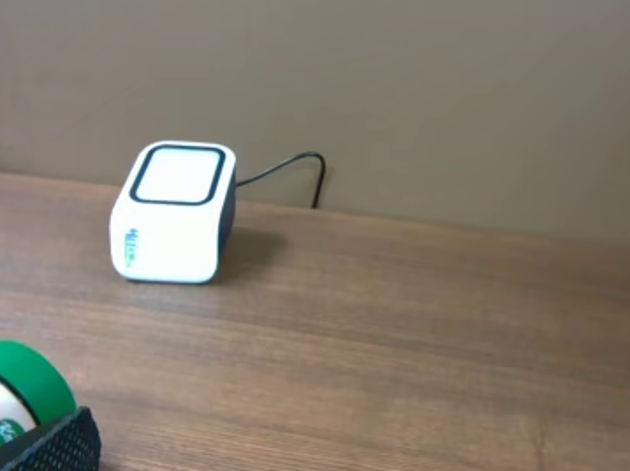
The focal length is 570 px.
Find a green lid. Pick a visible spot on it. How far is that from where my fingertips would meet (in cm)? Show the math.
Where the fingertips would meet: pixel (371, 441), depth ≈ 9.5 cm
Green lid: pixel (9, 359), depth ≈ 28.7 cm
Ahead = object depth - fingertip depth = 28.7 - 9.5 = 19.2 cm
Right of the fingertips ≈ -18.3 cm
Down from the fingertips ≈ 3.0 cm
Distance = sqrt(ahead^2 + right^2 + down^2) = sqrt(19.2^2 + (-18.3)^2 + 3.0^2) = 26.7 cm
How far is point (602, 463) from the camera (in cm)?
34.0
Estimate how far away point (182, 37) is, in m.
0.583
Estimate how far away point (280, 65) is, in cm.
58.3
